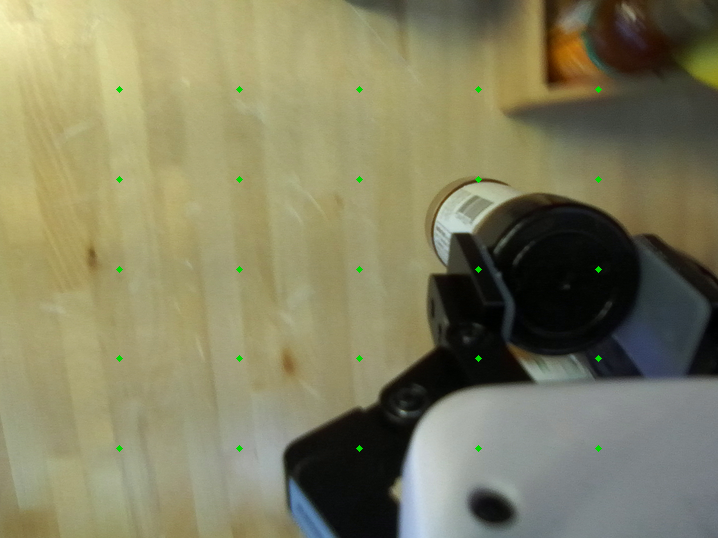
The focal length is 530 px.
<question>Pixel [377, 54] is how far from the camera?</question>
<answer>38.9 centimeters</answer>
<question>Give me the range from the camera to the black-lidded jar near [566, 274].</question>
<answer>15.4 centimeters</answer>
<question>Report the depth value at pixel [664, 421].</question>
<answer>7.4 centimeters</answer>
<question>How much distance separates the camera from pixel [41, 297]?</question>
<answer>40.0 centimeters</answer>
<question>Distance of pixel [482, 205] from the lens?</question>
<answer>19.9 centimeters</answer>
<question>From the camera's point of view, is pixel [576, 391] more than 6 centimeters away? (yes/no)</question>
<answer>Yes</answer>
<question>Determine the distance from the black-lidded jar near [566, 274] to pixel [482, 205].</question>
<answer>5.3 centimeters</answer>
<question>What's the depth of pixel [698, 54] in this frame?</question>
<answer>28.9 centimeters</answer>
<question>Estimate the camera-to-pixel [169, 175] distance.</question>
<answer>39.2 centimeters</answer>
